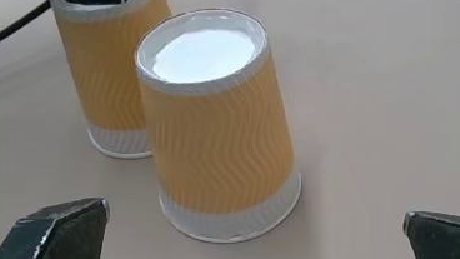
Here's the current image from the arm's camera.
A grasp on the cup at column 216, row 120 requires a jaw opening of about 5.7 cm.
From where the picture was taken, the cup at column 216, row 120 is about 18.6 cm away.
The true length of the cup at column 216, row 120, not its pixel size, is 10.1 cm.
